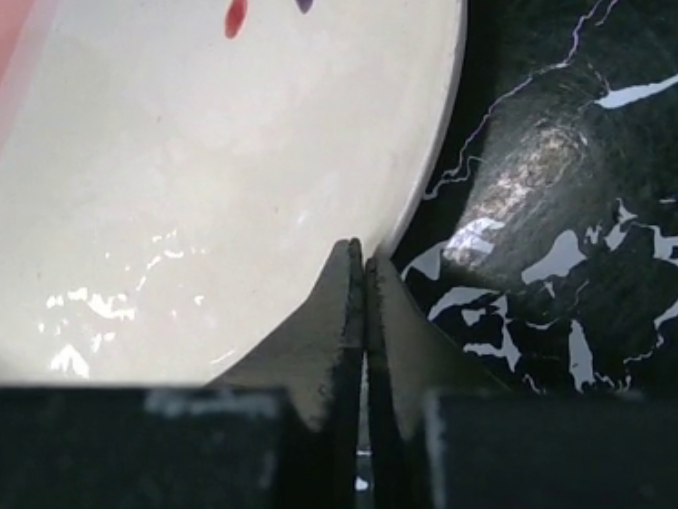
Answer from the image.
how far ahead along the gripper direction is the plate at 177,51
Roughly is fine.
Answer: Approximately 7 centimetres.
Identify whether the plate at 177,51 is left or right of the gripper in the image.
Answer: Left.
